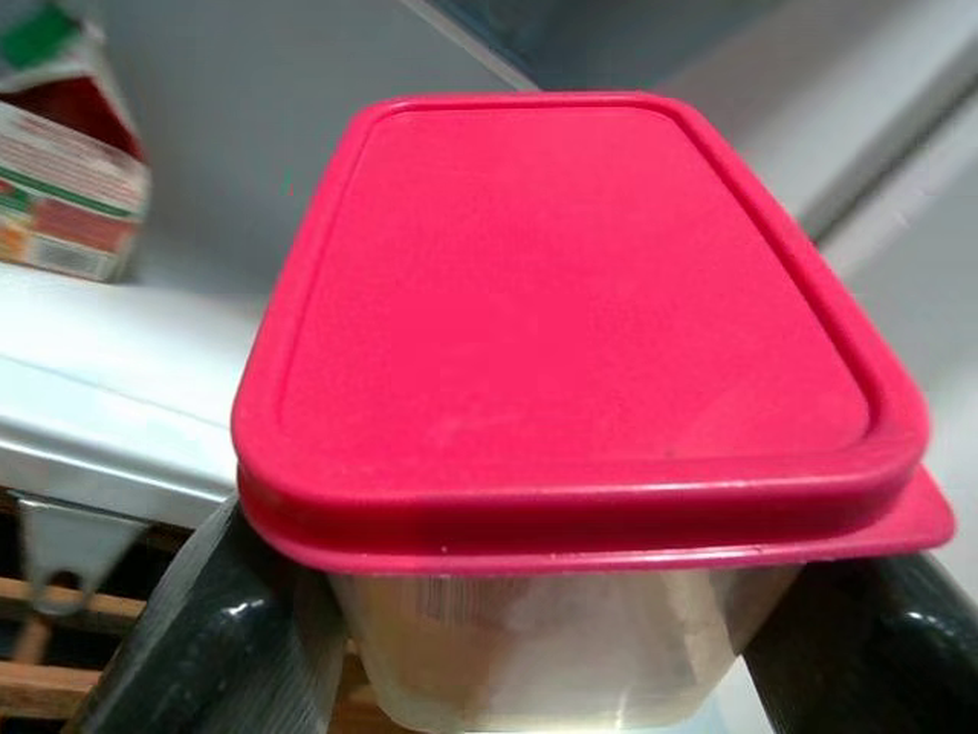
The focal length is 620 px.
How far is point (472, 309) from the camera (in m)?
0.066
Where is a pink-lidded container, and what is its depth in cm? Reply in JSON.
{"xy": [566, 401], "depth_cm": 5.8}
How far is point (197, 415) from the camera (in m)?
0.255
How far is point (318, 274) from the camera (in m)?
0.069
